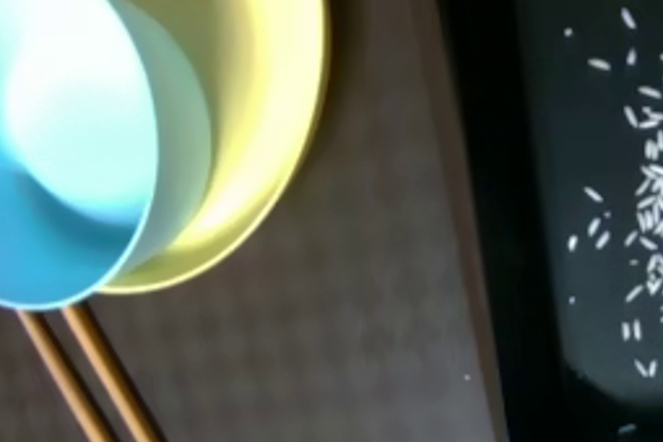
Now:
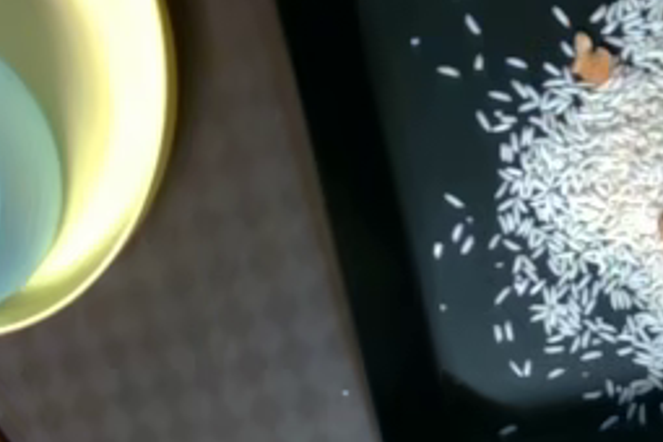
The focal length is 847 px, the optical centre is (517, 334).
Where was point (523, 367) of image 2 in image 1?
[649, 367]
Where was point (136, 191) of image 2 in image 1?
[283, 163]
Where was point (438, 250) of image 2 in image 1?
[572, 243]
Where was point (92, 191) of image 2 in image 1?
[240, 161]
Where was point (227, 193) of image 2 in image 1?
[368, 172]
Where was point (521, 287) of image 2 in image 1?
[654, 286]
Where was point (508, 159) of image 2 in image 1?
[652, 157]
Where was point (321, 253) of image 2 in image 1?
[455, 237]
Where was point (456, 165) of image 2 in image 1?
[599, 158]
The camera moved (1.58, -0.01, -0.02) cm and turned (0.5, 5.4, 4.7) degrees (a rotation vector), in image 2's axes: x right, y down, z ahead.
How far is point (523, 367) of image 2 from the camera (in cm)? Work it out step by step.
Same point in image 1: (649, 367)
Lens distortion: small
Corrected for the turn = (649, 367) rotated by (-0.5, -5.4, -4.7) degrees = (571, 366)
Parallax in x = 571 - 523 = 48 px
Pixels from centre = 571 - 517 = 54 px
Depth = (focal length * move right - pixels from centre * move ahead) / parallax = (847 * 1.58 - 54 * (-0.02)) / 48 = (1338.26 - (-1.08)) / 48 = 1339.34 / 48 = 27.9 cm
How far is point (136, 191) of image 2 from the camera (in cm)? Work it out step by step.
Same point in image 1: (283, 163)
Lens distortion: small
Corrected for the turn = (283, 163) rotated by (-0.5, -5.4, -4.7) degrees = (182, 189)
Parallax in x = 182 - 136 = 46 px
Pixels from centre = 182 - 517 = -335 px
Depth = (focal length * move right - pixels from centre * move ahead) / parallax = (847 * 1.58 - (-335) * (-0.02)) / 46 = (1338.26 - 6.7) / 46 = 1331.56 / 46 = 28.9 cm
